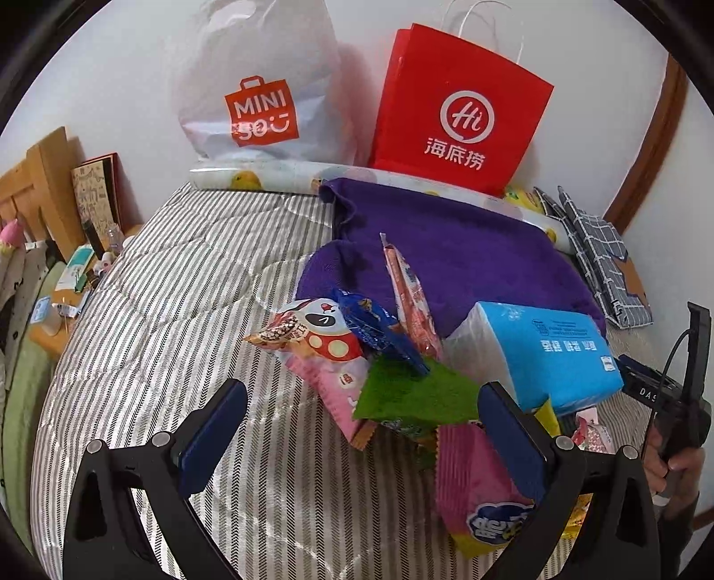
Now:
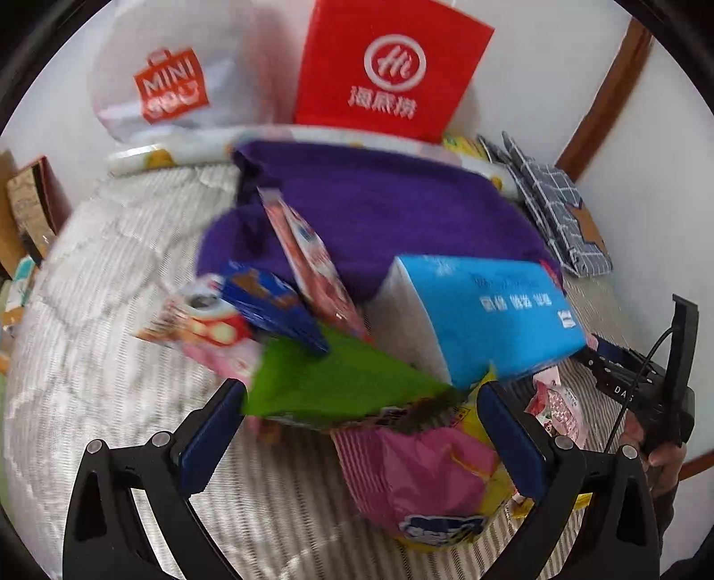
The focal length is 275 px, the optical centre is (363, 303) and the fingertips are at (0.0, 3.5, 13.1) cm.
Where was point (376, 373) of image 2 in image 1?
[464, 392]
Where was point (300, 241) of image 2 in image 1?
[406, 281]
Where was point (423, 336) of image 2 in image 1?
[495, 368]
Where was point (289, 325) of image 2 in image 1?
[403, 348]
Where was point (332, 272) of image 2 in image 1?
[427, 310]
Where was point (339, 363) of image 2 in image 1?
[435, 383]
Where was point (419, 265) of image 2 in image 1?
[496, 310]
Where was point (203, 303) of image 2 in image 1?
[320, 320]
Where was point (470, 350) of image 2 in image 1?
[532, 382]
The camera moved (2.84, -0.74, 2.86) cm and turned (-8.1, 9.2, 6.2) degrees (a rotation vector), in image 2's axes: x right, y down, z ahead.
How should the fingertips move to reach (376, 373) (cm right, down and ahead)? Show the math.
Match in image 1: (464, 392)
Lens distortion: too large to triangulate
Depth by eye: about 11.3 cm
Right of the camera = (x - centre x) * depth / focal length = (376 - 363) * 11.3 / 275 = 0.5 cm
Down from the camera = (y - centre y) * depth / focal length = (373 - 303) * 11.3 / 275 = 2.9 cm
Offset = (right, down, depth) - fingertips = (0.5, 2.9, 11.3) - (0.0, 3.5, 13.1) = (0.5, -0.6, -1.8) cm
If I closed now, would that point be between the fingertips? yes
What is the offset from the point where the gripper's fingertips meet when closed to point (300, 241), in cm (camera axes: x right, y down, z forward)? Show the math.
Match in image 1: (406, 281)
Lens distortion: small
Without the rotation = (406, 281) rotated by (8.1, -9.2, -6.2) degrees = (357, 239)
Parallax in x = 357 - 300 = 57 px
Pixels from centre = 357 - 363 = -6 px
Depth = (focal length * move right - pixels from centre * move ahead) / parallax = (275 * 2.84 - (-6) * 2.86) / 57 = (781 - (-17.16)) / 57 = 798.16 / 57 = 14.0 cm
Right of the camera: about -3.3 cm
Down from the camera: about -3.3 cm
Offset = (right, down, depth) - fingertips = (-3.3, -3.3, 14.0) - (0.0, 3.5, 13.1) = (-3.3, -6.8, 0.9) cm
If I closed now, would that point be between the fingertips? no
